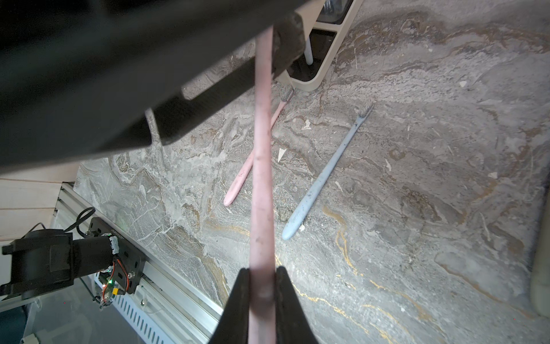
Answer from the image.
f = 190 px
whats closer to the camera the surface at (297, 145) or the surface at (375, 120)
The surface at (375, 120)

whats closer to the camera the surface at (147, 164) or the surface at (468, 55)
The surface at (468, 55)

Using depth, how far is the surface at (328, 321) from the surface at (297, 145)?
Approx. 20.0 centimetres

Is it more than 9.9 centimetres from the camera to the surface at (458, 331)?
Yes

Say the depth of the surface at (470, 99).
Approx. 19.0 centimetres

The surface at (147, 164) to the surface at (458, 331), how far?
Approx. 49.8 centimetres

